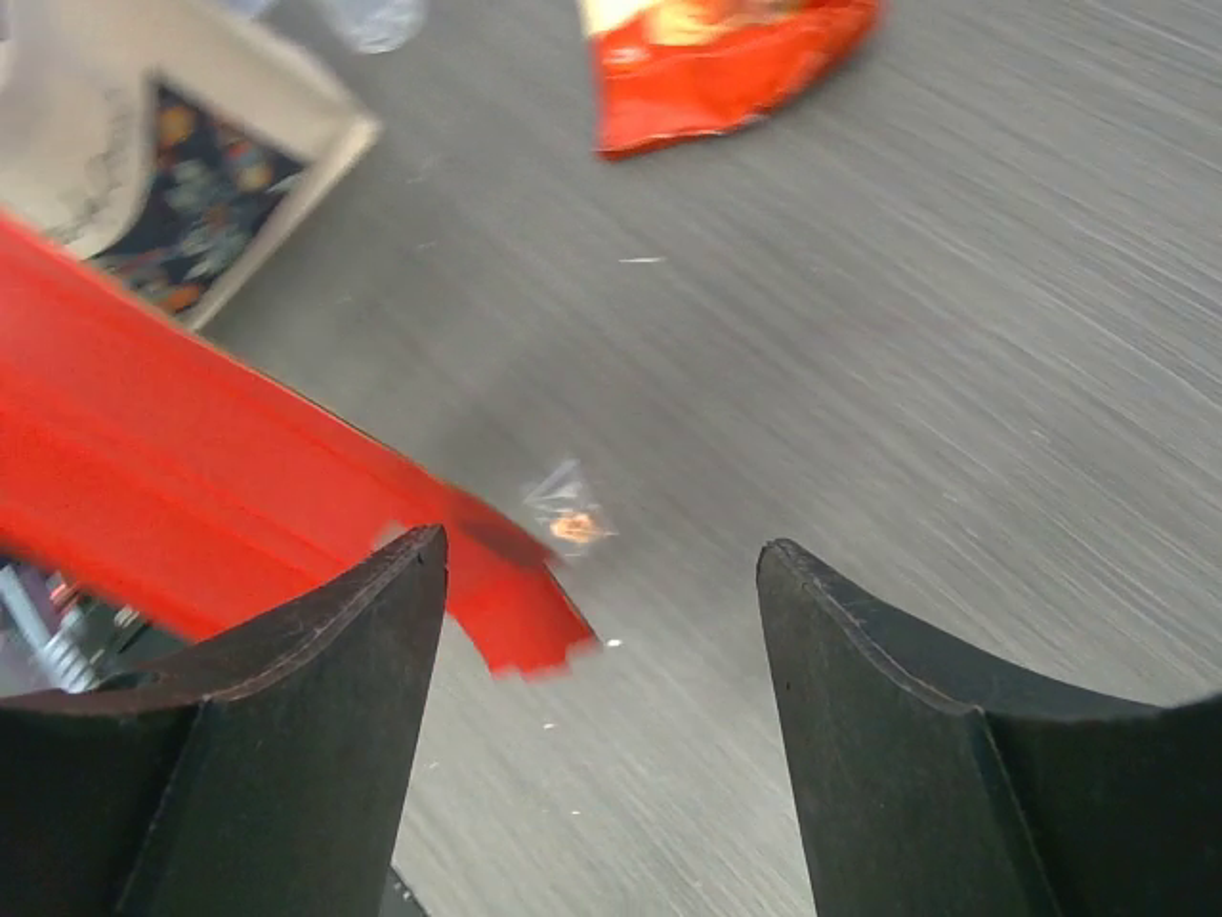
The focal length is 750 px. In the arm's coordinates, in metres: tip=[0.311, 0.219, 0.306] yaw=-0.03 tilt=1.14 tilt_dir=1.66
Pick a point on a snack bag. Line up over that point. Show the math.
Snack bag: at (690, 67)
Going straight down, the gripper lands at: (743, 615)
Offset right in the image ≈ -0.016 m
Offset up in the image ≈ 0.343 m
Image right, in the arm's axes = (cos(yaw), sin(yaw)) = (cos(-0.03), sin(-0.03)) = (1.000, -0.030)
Image up, in the arm's axes = (-sin(yaw), cos(yaw)) = (0.030, 1.000)
Move = offset right * image right + offset up * image up = -0.016 * (1.000, -0.030) + 0.343 * (0.030, 1.000) = (-0.006, 0.343) m
Goal = tip + move = (0.311, 0.219) + (-0.006, 0.343) = (0.305, 0.562) m
Distance to move = sqrt((-0.006)^2 + 0.343^2) = 0.343 m
Lined up before moving (within 0.02 m)? 0.343 >= 0.02, so no
